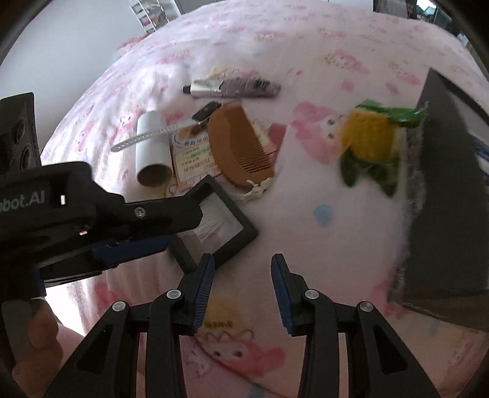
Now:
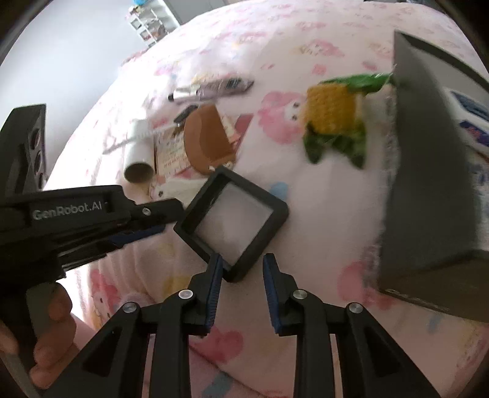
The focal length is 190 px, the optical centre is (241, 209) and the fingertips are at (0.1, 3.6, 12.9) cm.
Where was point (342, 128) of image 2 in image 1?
[380, 158]
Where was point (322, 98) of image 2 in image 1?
[368, 127]
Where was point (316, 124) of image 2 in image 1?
[356, 149]
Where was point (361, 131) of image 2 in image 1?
[394, 162]
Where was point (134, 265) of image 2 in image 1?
[158, 283]
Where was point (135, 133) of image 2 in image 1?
[149, 128]
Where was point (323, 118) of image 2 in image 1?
[365, 145]
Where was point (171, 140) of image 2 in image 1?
[190, 139]
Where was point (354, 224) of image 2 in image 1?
[384, 248]
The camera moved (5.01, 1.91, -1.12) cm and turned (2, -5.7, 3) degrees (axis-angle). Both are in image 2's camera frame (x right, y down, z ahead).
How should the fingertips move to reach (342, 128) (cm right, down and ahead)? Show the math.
Match in image 1: (380, 158)
Lens distortion: too large to triangulate
Estimated depth ~ 13.3 cm
Right of the camera ~ 8.6 cm
Down from the camera ~ -6.9 cm
From the fingertips = (right, down, depth) - fingertips = (8.6, -6.9, 13.3) - (0.1, 3.6, 12.9) = (8.5, -10.5, 0.4) cm
Would closing now pinch that exact spot? no
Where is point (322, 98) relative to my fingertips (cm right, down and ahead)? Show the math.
Match in image 1: (368, 127)
Lens distortion: too large to triangulate
Estimated depth ~ 13.0 cm
Right of the camera ~ 6.9 cm
Down from the camera ~ -9.4 cm
From the fingertips = (right, down, depth) - fingertips = (6.9, -9.4, 13.0) - (0.1, 3.6, 12.9) = (6.8, -13.0, 0.1) cm
Would closing now pinch that exact spot? no
